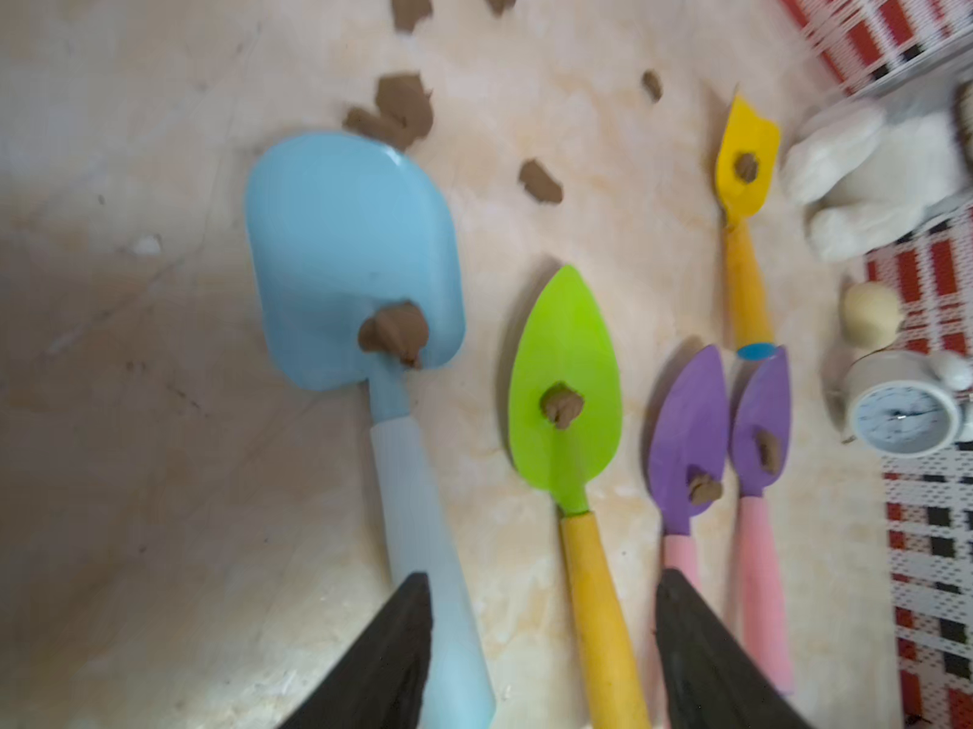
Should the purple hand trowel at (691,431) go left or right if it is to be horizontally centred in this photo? Left
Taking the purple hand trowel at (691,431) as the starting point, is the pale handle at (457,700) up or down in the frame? Down
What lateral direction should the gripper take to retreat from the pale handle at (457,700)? Right
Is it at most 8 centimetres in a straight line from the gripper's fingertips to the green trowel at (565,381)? No
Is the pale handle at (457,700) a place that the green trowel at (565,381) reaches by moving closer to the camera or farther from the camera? Closer
